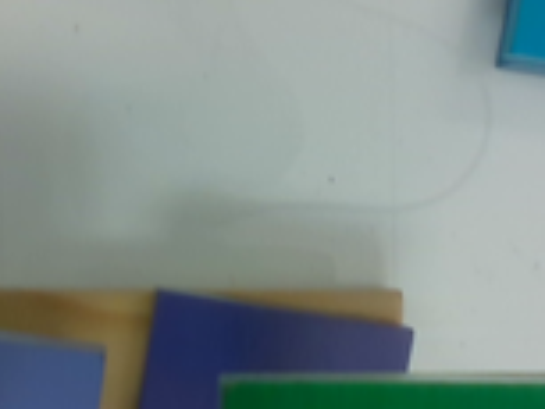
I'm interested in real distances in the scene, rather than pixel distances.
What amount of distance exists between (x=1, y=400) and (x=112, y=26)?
5.59 inches

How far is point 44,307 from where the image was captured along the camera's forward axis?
1.103ft

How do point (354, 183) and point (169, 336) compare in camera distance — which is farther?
point (354, 183)

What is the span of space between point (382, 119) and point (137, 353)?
11.3 cm

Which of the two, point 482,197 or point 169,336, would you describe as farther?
point 482,197

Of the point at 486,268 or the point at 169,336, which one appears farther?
the point at 486,268

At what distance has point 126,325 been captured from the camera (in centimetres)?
33.8

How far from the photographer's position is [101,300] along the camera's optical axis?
13.31 inches

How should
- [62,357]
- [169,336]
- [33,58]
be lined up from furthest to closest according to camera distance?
[33,58]
[169,336]
[62,357]

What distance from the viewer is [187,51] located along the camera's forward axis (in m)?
0.361

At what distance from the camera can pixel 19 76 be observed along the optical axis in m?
0.353

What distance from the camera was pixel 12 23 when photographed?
1.159 feet

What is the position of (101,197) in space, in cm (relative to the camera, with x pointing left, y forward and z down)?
(5.6, 35.7, -0.2)

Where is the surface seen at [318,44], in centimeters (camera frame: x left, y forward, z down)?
(-1.5, 36.6, -5.2)

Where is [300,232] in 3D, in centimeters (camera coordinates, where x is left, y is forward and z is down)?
(-1.0, 36.5, 0.9)

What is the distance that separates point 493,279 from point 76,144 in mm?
146

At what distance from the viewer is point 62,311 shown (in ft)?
1.105

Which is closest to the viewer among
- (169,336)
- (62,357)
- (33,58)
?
(62,357)

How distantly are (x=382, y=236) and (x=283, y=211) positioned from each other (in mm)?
35

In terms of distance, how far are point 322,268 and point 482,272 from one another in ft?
0.178

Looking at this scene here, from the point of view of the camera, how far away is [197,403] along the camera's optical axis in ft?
1.068

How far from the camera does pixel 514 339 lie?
0.375 metres

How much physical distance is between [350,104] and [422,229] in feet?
0.157
